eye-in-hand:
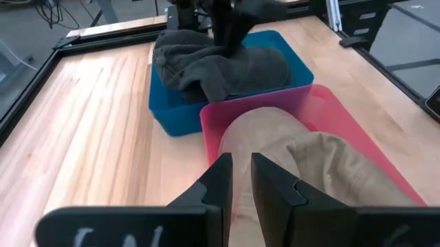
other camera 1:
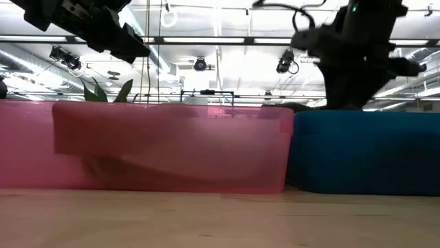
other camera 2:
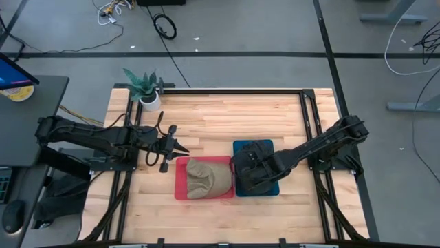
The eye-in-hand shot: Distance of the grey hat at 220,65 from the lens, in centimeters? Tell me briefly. Maybe 32.0 centimeters.
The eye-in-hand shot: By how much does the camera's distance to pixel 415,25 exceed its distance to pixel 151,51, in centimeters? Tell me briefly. Pixel 415,25 sits 165.5 centimeters further back.
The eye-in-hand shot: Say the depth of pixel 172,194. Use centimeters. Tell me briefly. Somewhere near 30.1 centimeters.
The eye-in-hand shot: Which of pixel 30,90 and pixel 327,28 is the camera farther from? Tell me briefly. Pixel 327,28 is the farther one.
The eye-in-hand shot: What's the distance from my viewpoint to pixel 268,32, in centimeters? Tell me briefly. Pixel 268,32 sits about 45.2 centimeters away.
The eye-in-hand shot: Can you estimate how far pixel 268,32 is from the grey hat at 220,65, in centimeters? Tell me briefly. ~19.4 centimeters
